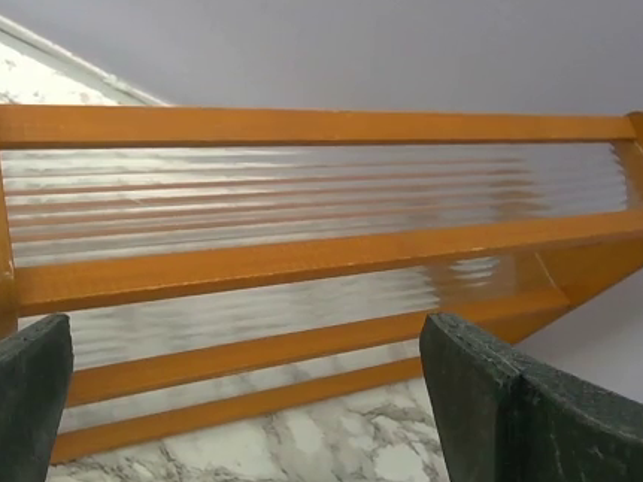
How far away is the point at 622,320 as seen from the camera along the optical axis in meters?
0.56

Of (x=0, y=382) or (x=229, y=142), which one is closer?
(x=0, y=382)

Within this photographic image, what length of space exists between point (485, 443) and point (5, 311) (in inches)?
6.95

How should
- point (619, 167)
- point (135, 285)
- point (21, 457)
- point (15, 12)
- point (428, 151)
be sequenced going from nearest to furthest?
point (21, 457) < point (135, 285) < point (428, 151) < point (619, 167) < point (15, 12)

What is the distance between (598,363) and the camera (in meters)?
0.56

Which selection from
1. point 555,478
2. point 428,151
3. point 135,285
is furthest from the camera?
point 428,151

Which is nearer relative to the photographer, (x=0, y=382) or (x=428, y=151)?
(x=0, y=382)

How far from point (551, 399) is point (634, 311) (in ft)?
1.74

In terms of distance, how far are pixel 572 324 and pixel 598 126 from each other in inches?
9.14

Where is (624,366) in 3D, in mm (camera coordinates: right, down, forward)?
(267, 111, 536)

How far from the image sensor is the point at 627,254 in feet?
1.63

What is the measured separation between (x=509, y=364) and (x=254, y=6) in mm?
570

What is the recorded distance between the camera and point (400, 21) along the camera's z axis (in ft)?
1.91

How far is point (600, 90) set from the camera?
590 millimetres

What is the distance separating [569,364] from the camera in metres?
0.60

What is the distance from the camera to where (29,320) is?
22.0 centimetres

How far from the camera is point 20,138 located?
24.8cm

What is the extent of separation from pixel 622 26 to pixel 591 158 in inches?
5.81

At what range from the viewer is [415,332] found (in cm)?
48.8

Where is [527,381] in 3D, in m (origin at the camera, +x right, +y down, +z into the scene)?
(0.033, 0.023, 0.098)

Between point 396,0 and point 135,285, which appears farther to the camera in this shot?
point 396,0

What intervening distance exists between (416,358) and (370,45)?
0.33 m

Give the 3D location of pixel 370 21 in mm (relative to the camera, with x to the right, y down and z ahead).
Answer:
(48, -217, 588)
